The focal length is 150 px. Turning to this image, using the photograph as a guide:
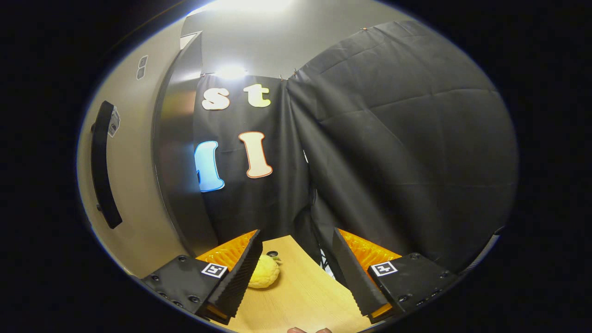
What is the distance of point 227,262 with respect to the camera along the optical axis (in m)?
0.08

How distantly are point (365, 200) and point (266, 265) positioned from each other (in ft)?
1.69

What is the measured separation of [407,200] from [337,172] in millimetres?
389

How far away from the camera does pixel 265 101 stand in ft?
3.10

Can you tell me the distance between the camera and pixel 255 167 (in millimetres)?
813

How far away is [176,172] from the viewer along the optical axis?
0.939 ft

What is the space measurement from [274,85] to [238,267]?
128.6 centimetres

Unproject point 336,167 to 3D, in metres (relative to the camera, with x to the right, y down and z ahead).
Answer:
(0.205, -0.012, 0.750)

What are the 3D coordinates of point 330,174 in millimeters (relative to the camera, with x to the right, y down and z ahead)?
(184, 27, 778)

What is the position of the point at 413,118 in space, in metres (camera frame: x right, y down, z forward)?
(0.423, -0.212, 0.376)

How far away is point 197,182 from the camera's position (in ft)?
1.54

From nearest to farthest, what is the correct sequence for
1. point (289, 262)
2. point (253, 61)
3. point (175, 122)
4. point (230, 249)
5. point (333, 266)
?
point (230, 249)
point (175, 122)
point (289, 262)
point (333, 266)
point (253, 61)

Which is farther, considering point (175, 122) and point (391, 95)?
point (391, 95)

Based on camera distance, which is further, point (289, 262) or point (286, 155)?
point (286, 155)

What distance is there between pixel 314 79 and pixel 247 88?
0.49 meters

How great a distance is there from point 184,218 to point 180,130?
0.28 m

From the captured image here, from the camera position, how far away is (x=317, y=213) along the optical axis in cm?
91.6

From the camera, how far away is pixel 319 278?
39.6 cm

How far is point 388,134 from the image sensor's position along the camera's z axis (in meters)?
0.48

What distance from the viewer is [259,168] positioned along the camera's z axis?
82.5 centimetres

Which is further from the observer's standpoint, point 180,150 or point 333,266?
point 333,266

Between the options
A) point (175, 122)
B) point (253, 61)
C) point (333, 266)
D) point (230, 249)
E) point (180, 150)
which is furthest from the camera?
point (253, 61)

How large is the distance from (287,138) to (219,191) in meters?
0.58
